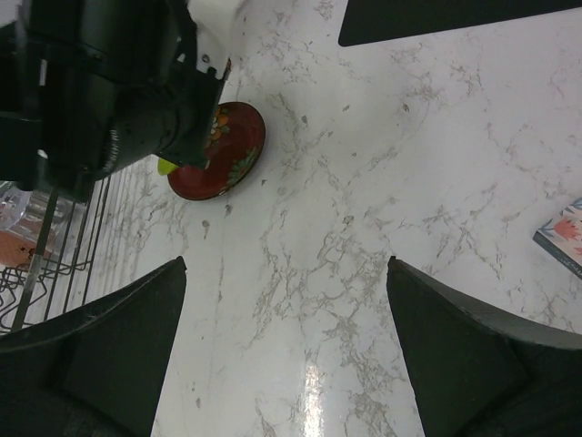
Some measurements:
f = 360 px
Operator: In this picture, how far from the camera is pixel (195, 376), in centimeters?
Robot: 38 centimeters
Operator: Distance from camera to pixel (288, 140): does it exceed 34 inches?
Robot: nope
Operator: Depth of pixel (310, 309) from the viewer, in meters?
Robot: 0.36 meters
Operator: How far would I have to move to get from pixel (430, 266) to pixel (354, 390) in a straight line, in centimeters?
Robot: 13 centimeters
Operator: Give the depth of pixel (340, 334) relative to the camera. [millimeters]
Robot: 338 millimeters
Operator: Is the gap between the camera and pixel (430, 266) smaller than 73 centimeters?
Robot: yep
